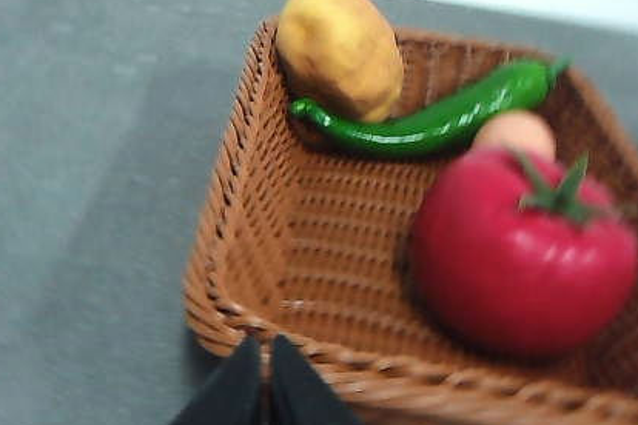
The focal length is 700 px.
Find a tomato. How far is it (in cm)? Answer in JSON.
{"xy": [523, 250], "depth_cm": 24.8}
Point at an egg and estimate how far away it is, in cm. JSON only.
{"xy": [517, 130], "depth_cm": 37.3}
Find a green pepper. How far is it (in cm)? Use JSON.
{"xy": [520, 83], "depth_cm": 40.0}
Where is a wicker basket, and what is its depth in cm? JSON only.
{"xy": [304, 227], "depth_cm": 34.0}
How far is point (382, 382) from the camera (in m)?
0.197
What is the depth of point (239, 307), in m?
0.207
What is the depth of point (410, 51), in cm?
43.3
